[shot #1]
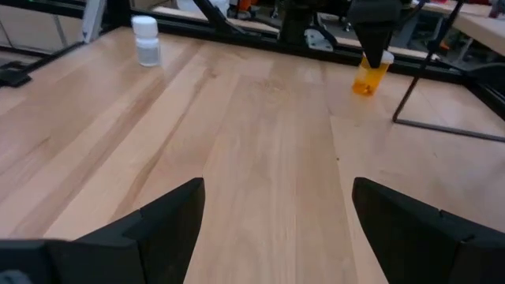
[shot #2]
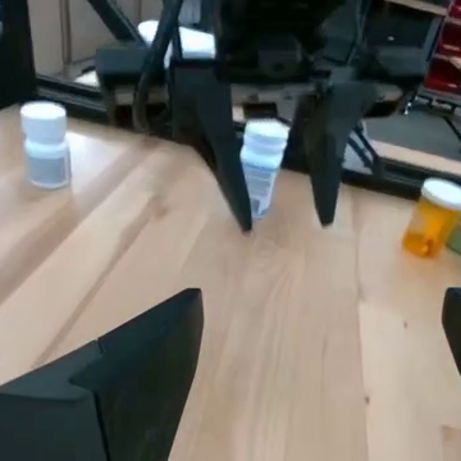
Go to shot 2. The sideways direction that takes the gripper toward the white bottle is left.
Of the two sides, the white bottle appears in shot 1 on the left.
